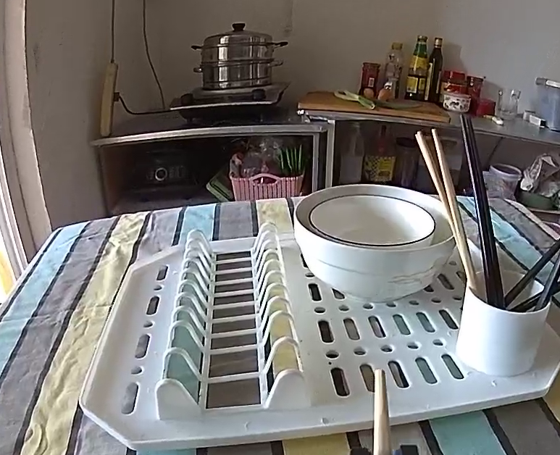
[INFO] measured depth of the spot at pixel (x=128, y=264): 50.8 cm
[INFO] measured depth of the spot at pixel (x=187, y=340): 35.6 cm
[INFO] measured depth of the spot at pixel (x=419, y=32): 151.2 cm
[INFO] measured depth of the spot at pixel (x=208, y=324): 38.2 cm
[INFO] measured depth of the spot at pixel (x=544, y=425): 25.6 cm
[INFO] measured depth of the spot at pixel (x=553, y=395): 28.3 cm
